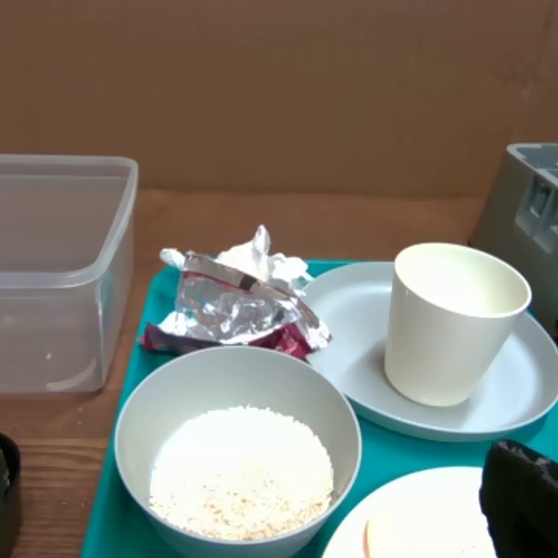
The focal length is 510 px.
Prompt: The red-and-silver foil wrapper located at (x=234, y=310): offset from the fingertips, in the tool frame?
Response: 0.7 centimeters to the left, 9.8 centimeters down, 22.8 centimeters forward.

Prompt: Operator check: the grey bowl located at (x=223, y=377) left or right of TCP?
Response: left

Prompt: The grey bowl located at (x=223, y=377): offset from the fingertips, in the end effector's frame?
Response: 1.2 centimeters to the left, 11.3 centimeters down, 17.5 centimeters forward.

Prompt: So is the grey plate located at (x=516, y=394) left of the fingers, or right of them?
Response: right

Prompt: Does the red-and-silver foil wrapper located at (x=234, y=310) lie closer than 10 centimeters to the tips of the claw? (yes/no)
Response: No.

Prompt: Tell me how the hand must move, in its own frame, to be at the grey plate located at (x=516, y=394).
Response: 18.2 centimeters to the right, 14.4 centimeters down, 19.7 centimeters forward.

